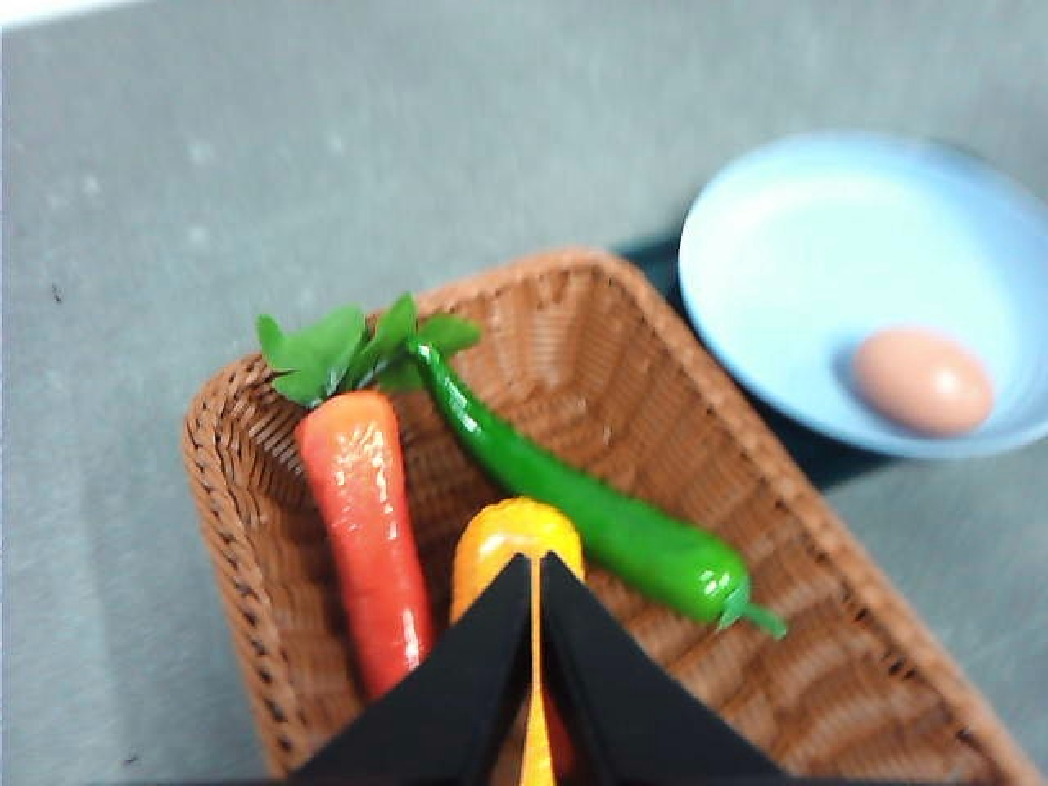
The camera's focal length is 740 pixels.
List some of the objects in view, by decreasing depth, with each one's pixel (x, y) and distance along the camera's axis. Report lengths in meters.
light blue plate: [798, 249], 0.424 m
brown wicker basket: [578, 351], 0.350 m
brown egg: [921, 379], 0.334 m
orange toy carrot: [347, 442], 0.271 m
green toy chili pepper: [688, 569], 0.270 m

